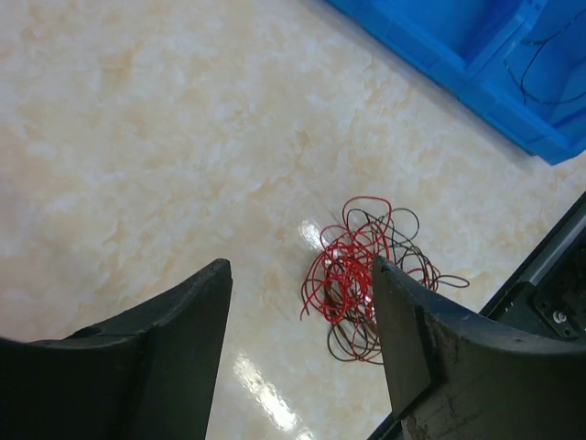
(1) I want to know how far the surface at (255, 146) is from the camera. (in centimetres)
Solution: The surface at (255, 146) sits about 38.5 cm away.
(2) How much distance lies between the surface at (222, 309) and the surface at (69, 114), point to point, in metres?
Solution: Looks like 0.323 m.
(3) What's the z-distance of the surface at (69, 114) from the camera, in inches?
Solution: Roughly 13.8 in from the viewpoint.
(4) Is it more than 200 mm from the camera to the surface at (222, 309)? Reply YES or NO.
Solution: NO
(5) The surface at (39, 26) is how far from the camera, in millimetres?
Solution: That's 362 mm.
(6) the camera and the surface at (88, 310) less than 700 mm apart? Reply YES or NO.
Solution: YES
